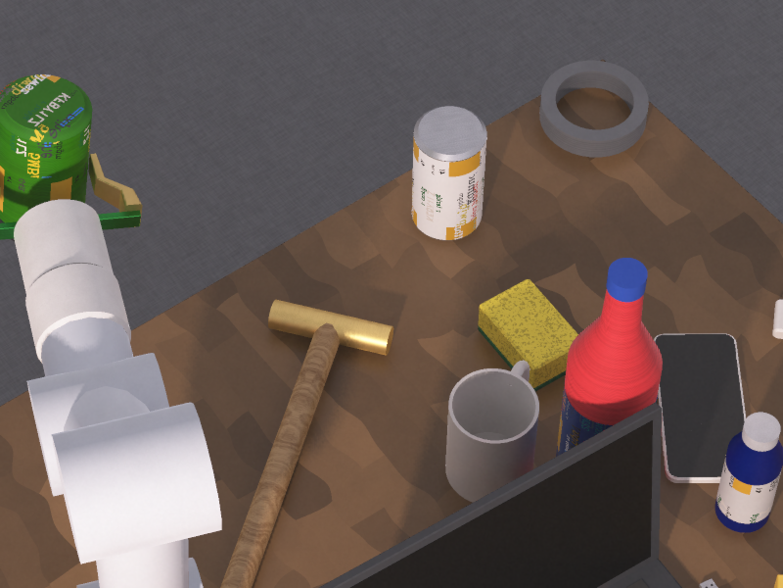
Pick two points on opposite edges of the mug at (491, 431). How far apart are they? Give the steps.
Physical size ≈ 7.4 cm
Edges: (447, 429), (536, 433)
Size in pixels = √((536 − 447)² + (433 − 429)²) = 89 px
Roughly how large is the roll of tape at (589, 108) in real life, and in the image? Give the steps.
Physical size ≈ 10.2 cm
Edges: (540, 104), (646, 113)
Size in pixels = √((646 − 540)² + (113 − 104)²) = 106 px
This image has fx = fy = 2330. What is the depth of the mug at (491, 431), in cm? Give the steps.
Distance from the camera = focal length × physical size / size in pixels = 2330 × 7.4 / 89 = 193.7 cm
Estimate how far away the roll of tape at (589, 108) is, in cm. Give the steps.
Distance from the camera = focal length × physical size / size in pixels = 2330 × 10.2 / 106 = 224.2 cm
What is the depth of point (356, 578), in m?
1.728
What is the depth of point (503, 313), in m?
2.076
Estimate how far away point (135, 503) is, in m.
1.394
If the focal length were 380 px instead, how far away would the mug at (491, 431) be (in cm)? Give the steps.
Distance from the camera = focal length × physical size / size in pixels = 380 × 7.4 / 89 = 31.6 cm
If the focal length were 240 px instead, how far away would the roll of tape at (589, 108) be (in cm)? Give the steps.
Distance from the camera = focal length × physical size / size in pixels = 240 × 10.2 / 106 = 23.1 cm
